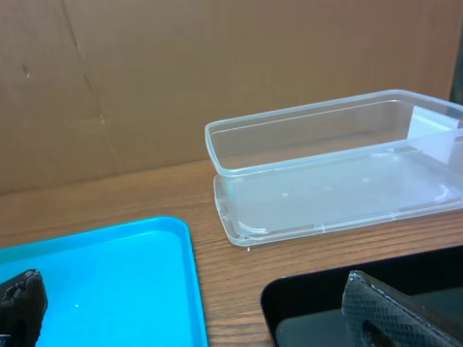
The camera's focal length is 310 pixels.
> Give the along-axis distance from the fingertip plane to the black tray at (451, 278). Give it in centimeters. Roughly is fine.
roughly 14cm
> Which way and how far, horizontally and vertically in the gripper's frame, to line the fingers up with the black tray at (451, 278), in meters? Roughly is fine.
0.23m right; 0.13m down
